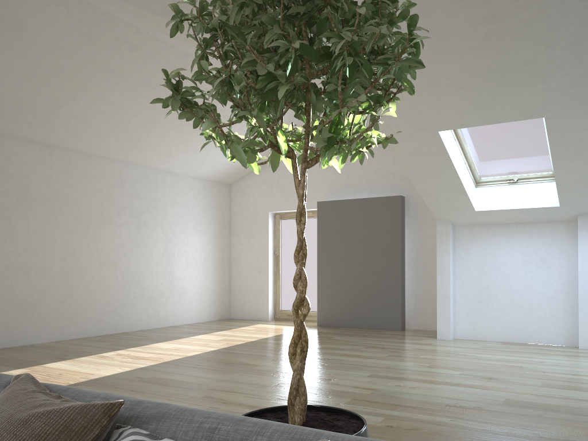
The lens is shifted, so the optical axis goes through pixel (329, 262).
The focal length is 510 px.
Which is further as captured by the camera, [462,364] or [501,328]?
[501,328]

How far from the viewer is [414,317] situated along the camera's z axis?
8.63 meters

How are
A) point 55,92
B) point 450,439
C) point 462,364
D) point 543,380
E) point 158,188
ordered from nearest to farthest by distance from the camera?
point 450,439 → point 543,380 → point 462,364 → point 55,92 → point 158,188

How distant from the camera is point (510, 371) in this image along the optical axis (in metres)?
5.05

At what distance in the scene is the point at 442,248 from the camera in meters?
7.38

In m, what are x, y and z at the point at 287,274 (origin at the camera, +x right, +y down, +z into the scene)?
(-0.83, 0.24, 10.13)

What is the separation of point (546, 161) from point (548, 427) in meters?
3.97

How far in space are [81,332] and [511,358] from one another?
19.8ft

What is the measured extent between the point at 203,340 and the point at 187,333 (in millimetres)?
913

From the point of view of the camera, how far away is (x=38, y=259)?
23.0 feet

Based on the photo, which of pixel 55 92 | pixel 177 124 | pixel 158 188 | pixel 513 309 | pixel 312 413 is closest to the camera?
pixel 312 413

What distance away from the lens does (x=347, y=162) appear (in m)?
9.28

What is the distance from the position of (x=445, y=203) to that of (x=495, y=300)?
61.6 inches

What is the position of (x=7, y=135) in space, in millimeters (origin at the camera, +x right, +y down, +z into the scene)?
(-4202, -1664, 6648)

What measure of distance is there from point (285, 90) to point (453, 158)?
5.03 metres

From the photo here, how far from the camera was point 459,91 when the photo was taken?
15.8ft

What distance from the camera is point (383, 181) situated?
8.92m

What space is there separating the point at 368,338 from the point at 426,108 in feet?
11.7

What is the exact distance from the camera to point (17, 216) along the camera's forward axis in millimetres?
6768

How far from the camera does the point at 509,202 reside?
673cm

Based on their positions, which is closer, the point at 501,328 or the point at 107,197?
the point at 501,328

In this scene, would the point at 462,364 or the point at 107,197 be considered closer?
the point at 462,364

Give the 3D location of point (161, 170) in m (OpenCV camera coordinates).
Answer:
(-2.95, -1.62, 8.96)
